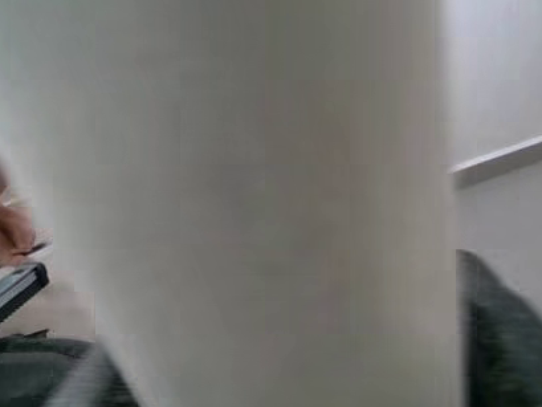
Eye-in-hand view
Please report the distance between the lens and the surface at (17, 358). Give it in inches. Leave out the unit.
7.8
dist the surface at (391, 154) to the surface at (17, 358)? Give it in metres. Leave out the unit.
0.188
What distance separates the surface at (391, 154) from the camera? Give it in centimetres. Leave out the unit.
5.5
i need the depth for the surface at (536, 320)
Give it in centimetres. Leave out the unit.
6.7
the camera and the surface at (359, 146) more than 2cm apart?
Yes
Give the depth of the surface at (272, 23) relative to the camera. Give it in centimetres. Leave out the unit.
4.9
